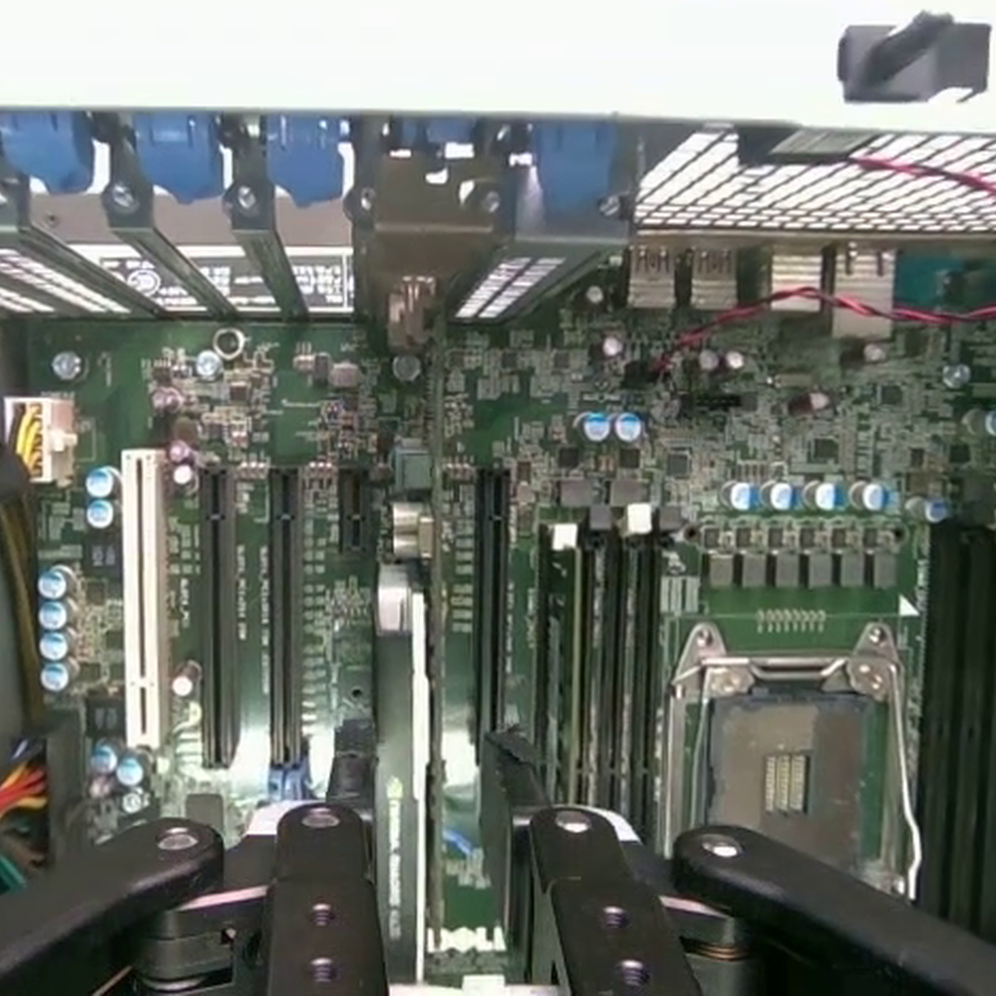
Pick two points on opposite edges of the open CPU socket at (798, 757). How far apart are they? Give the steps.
True span ≈ 7.7 cm
Edges: (667, 757), (905, 757)
Apparent span = 905 − 667 = 238 px
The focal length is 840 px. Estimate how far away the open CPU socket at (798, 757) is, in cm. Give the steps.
Distance from the camera = focal length × true span ÷ apparent span = 840 × 7.7 ÷ 238 = 27.2 cm
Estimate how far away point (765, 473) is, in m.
0.257
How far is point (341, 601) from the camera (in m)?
0.255
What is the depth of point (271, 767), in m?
0.255
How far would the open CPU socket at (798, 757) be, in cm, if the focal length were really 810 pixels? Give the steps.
Distance from the camera = focal length × true span ÷ apparent span = 810 × 7.7 ÷ 238 = 26.2 cm
